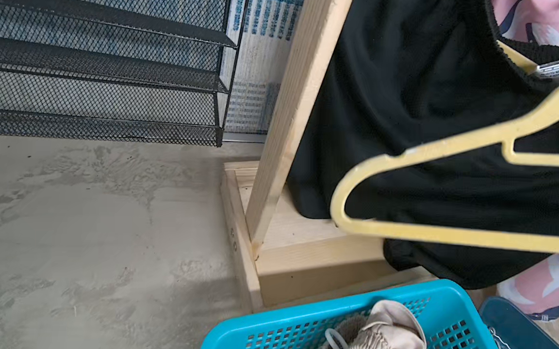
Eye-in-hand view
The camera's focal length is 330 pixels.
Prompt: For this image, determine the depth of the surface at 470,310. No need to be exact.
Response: 0.39 m.

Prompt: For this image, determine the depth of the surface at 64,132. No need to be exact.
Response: 0.53 m.

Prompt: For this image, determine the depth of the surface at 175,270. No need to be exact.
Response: 0.46 m.

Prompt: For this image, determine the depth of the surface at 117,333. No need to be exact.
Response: 0.41 m.

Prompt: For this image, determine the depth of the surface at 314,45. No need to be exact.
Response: 0.25 m.

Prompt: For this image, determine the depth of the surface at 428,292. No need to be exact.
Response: 0.40 m.

